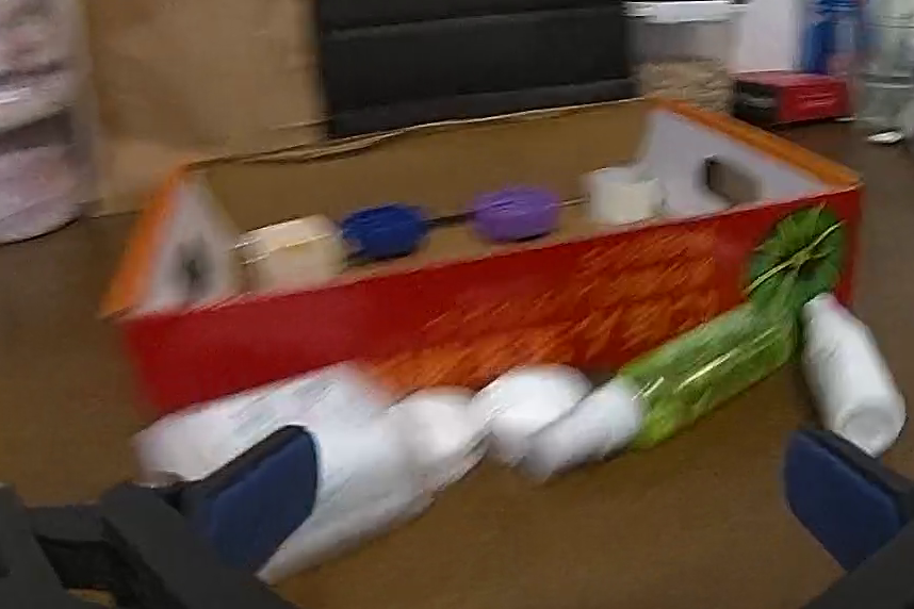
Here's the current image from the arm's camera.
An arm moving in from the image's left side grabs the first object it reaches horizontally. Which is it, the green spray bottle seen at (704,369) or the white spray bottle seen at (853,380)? the green spray bottle
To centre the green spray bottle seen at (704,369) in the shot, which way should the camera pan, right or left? right
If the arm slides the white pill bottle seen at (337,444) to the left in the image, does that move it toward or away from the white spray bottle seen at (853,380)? away from
